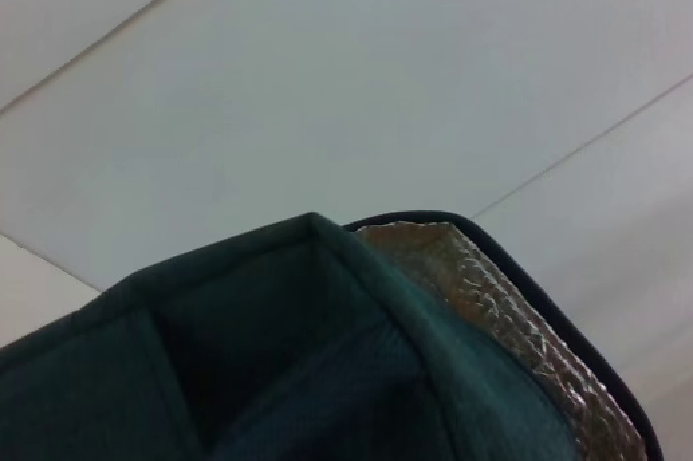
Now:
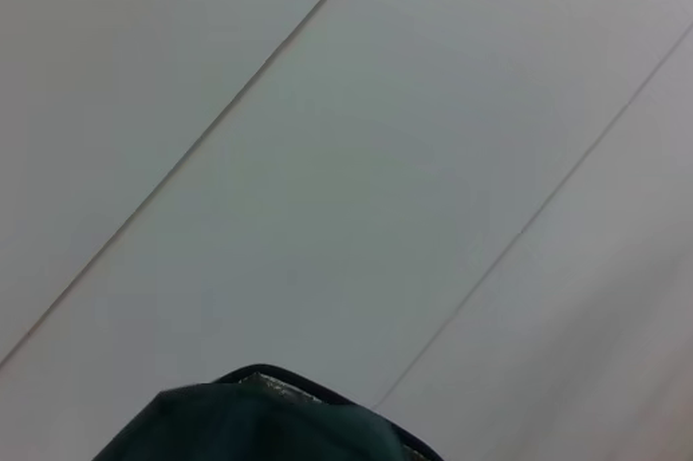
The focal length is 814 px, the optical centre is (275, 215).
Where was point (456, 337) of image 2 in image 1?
[536, 197]
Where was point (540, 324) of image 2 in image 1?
[626, 209]
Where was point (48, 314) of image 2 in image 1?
[105, 40]
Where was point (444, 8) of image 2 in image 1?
out of view
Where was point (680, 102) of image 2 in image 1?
out of view
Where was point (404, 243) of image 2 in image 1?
[526, 77]
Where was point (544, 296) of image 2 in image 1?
[644, 180]
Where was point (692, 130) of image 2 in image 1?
out of view
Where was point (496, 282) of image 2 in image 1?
[603, 150]
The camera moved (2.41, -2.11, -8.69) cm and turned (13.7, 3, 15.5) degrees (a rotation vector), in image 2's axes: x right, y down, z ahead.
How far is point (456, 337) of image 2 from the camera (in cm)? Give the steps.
In image 1: (536, 197)
Lens distortion: small
With the camera's turn undone = (536, 197) rotated by (-13.7, -3, -15.5) degrees = (505, 327)
Disparity in x = 505 − 456 = 49 px
Pixels from centre = 505 − 275 = 230 px
Depth = (focal length × move right − pixels from centre × move ahead) ÷ disparity = (814 × 2.41 − 230 × (-8.69)) ÷ 49 = (1961.74 − (-1998.7)) ÷ 49 = 3960.44 ÷ 49 = 80.8 cm
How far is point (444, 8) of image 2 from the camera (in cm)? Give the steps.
In image 1: out of view, so can't triangulate
Depth ≈ 57.7 cm
